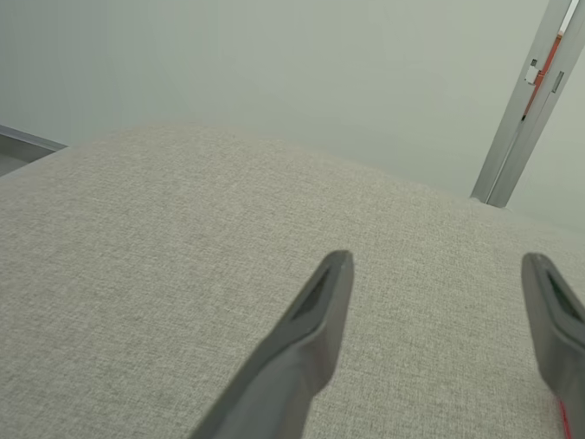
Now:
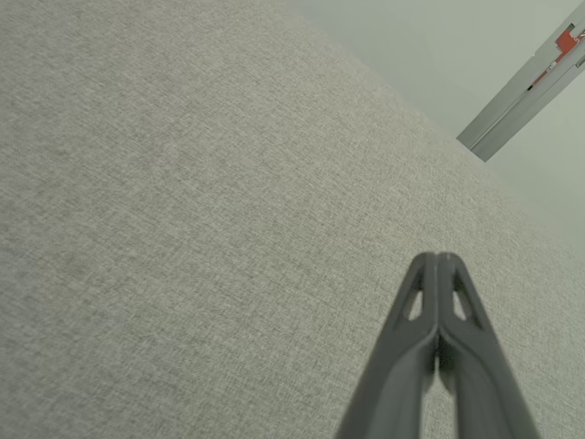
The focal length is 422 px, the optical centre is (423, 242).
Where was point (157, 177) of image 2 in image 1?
[210, 314]
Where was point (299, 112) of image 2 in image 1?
[312, 225]
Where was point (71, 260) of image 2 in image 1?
[161, 396]
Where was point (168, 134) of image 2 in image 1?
[212, 278]
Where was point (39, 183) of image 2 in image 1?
[126, 346]
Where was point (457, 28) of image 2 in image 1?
[435, 102]
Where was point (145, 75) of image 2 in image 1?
[185, 239]
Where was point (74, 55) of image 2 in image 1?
[131, 243]
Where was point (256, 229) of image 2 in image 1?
hidden
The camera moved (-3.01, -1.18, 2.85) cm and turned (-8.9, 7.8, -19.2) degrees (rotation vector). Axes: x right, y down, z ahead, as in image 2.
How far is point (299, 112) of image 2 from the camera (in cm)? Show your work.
In image 1: (312, 225)
Lens distortion: small
With the camera's turn undone = (312, 225) rotated by (8.9, -7.8, 19.2) degrees = (269, 109)
Parallax in x = 269 - 299 = -30 px
Pixels from centre = 269 - 423 = -154 px
Depth = (focal length * move right - pixels from centre * move ahead) / parallax = (422 * (-3.01) - (-154) * 2.85) / (-30) = (-1270.22 - (-438.9)) / (-30) = -831.32 / (-30) = 27.7 cm
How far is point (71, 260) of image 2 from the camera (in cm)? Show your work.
In image 1: (161, 396)
Lens distortion: too large to triangulate
Estimated depth ~ 14.9 cm
